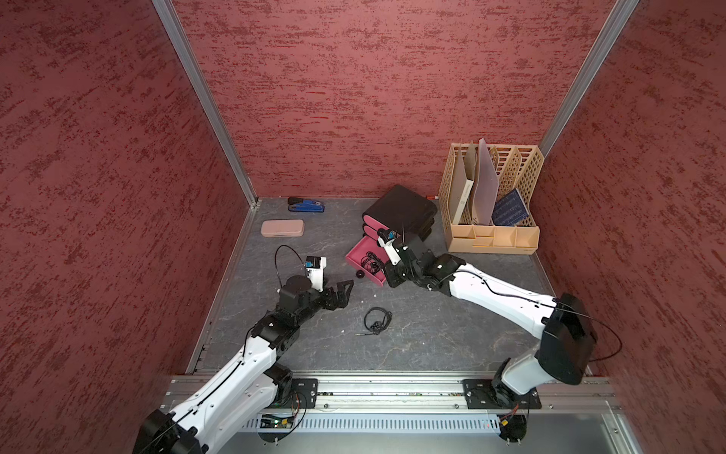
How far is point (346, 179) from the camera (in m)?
1.19
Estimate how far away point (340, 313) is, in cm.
90.2
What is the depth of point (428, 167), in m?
1.14
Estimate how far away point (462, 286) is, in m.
0.55
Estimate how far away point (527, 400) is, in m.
0.74
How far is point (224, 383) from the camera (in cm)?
47.6
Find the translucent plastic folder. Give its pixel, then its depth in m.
(487, 183), 1.013 m
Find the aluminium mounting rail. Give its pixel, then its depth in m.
(345, 395), 0.768 m
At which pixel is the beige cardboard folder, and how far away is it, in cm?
(461, 190), 91.2 cm
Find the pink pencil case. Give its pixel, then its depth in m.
(270, 228), 1.108 m
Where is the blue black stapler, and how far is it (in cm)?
(295, 204), 118.7 cm
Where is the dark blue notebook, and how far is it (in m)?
(511, 209), 1.034 m
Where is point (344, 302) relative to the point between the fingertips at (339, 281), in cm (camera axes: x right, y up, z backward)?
2.4, -3.6, 9.2
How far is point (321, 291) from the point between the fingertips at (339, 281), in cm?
10.4
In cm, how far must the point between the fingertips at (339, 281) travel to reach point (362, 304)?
16.1
